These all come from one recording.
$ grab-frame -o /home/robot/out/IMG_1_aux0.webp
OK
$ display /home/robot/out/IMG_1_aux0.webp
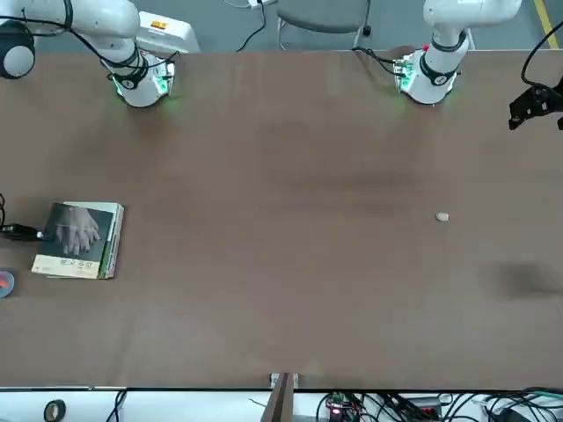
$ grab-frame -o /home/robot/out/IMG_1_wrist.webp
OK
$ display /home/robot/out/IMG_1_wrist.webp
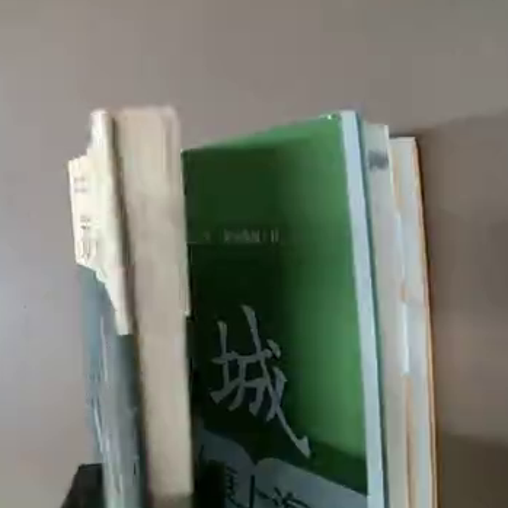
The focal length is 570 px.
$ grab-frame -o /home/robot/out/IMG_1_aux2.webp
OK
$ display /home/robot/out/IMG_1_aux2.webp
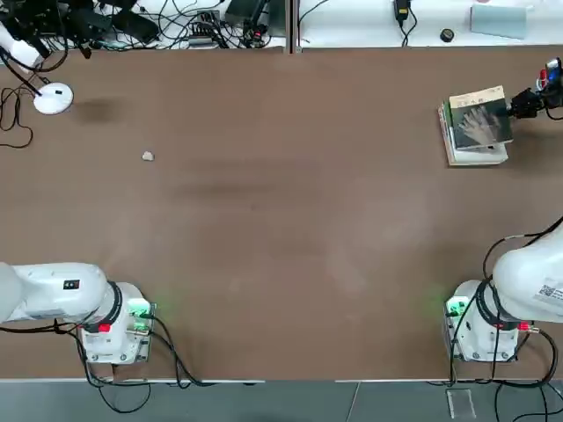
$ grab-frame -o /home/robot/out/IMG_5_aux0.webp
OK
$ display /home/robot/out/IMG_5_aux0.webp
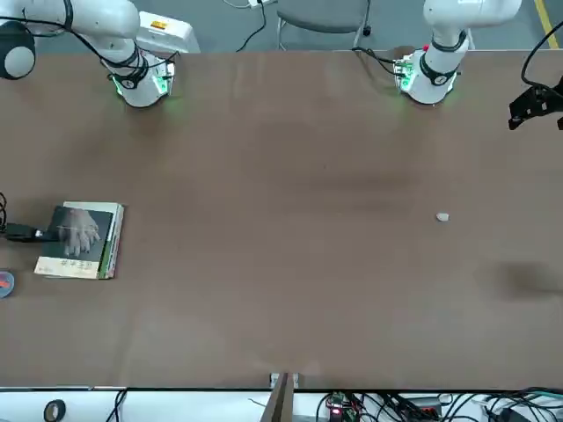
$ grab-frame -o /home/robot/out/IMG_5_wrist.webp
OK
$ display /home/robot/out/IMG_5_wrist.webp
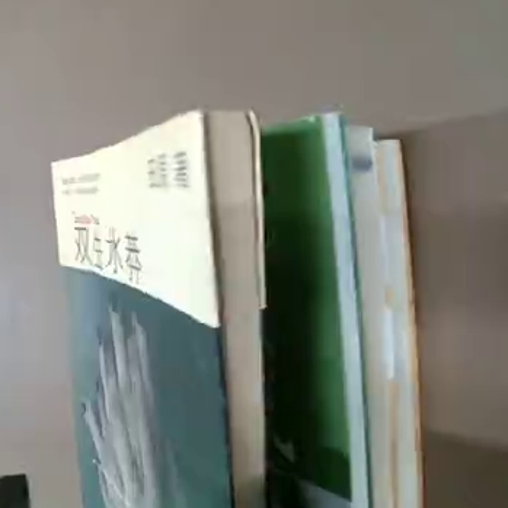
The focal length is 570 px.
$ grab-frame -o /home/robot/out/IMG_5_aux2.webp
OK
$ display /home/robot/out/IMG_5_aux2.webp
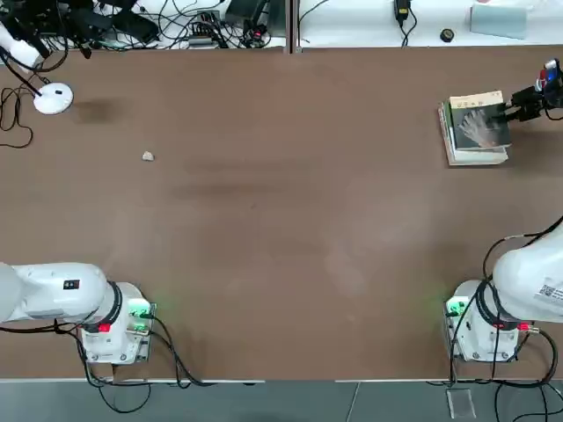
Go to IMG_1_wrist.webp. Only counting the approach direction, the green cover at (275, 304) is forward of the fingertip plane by 3.8 centimetres.
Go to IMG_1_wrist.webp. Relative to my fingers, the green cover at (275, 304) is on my right.
